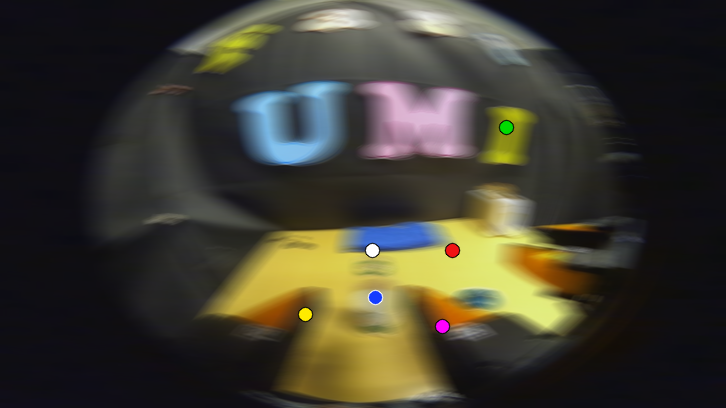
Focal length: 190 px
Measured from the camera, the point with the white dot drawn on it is 58.5 cm away.
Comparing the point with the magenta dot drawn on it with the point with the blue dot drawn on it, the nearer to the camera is the point with the magenta dot drawn on it.
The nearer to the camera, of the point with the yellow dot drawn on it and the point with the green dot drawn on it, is the point with the yellow dot drawn on it.
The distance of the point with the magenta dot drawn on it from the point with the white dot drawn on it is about 51.7 cm.
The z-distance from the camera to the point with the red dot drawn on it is 54.0 cm.
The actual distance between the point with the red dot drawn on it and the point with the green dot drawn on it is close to 62.4 cm.
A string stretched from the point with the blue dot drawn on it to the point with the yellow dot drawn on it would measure 14.5 cm.
